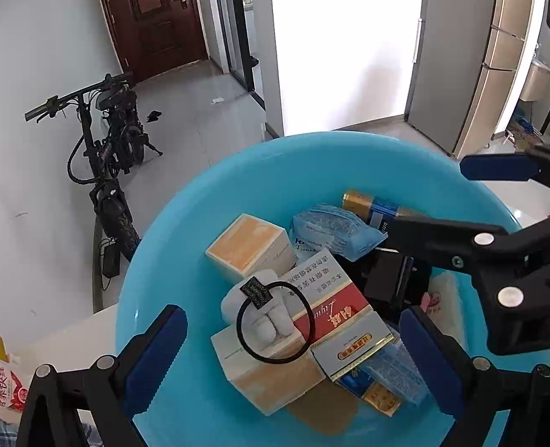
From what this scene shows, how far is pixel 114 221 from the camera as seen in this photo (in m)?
0.971

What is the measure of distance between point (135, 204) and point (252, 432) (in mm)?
1589

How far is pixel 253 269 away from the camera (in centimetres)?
19.0

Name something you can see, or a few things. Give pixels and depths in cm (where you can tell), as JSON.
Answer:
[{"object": "tan box", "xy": [264, 370], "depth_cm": 15.2}, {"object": "gold-and-blue box", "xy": [372, 205], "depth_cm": 22.5}, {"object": "red-and-white carton", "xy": [336, 315], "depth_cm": 17.5}, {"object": "blue basin", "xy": [192, 218], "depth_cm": 19.9}, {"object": "blue packet", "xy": [332, 228], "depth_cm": 20.7}, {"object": "black hair tie", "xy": [274, 322]}]

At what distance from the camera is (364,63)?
124.4cm

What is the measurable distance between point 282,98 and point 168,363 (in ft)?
4.563

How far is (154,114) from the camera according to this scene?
216.0 centimetres

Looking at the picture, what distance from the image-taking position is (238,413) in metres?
0.160

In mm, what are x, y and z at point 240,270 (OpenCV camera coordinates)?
(-26, 34, 187)

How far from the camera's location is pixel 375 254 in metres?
0.194

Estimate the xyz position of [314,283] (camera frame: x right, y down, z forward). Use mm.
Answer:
(29, 45, 190)

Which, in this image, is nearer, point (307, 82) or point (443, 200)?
point (443, 200)

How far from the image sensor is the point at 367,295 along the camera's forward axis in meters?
0.181

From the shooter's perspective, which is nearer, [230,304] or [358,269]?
[230,304]

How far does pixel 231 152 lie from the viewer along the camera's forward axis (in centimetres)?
163.5

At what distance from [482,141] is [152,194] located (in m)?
2.284

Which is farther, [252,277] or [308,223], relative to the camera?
[308,223]

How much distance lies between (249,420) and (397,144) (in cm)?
26.7
